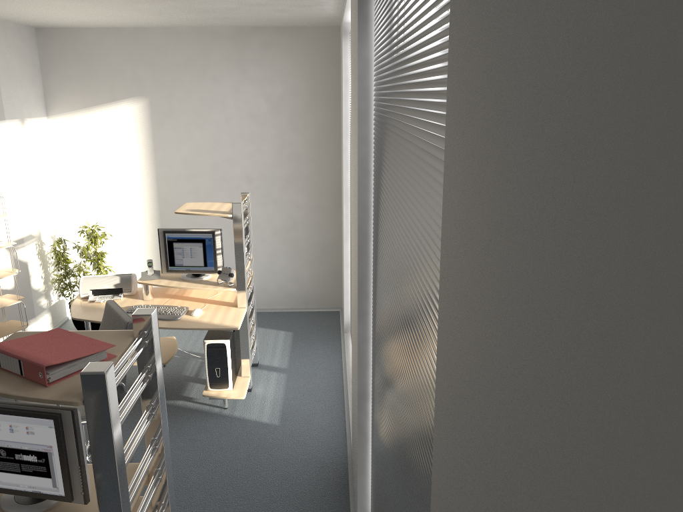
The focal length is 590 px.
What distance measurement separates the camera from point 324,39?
19.3 feet

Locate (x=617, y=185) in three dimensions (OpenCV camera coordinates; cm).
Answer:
(12, -3, 26)

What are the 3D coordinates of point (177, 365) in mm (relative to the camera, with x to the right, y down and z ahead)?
(-1472, 981, 5319)

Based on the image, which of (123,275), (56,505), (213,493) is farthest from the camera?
(123,275)

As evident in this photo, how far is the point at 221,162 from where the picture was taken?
6.19m

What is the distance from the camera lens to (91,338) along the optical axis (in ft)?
6.83

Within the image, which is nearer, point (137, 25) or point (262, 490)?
point (262, 490)

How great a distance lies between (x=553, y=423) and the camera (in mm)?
337

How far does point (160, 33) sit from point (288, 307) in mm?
3121

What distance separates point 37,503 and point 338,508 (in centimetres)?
179

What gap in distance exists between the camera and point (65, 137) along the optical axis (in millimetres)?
6085

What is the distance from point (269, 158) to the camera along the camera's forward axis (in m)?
6.19

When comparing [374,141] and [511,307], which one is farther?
[374,141]

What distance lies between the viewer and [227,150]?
20.2 ft

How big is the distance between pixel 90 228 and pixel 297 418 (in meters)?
3.07

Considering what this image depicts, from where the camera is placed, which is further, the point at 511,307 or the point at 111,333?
the point at 111,333

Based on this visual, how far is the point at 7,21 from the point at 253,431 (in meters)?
4.25

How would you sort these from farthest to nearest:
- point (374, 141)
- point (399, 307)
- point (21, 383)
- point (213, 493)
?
point (213, 493), point (374, 141), point (21, 383), point (399, 307)

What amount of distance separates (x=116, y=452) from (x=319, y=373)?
3.41 metres

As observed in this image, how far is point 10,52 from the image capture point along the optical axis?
17.6ft

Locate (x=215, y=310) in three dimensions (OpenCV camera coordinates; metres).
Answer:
(-0.97, 0.42, 4.58)

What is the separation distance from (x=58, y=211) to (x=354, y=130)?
4.52m

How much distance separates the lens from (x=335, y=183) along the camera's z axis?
20.6 feet
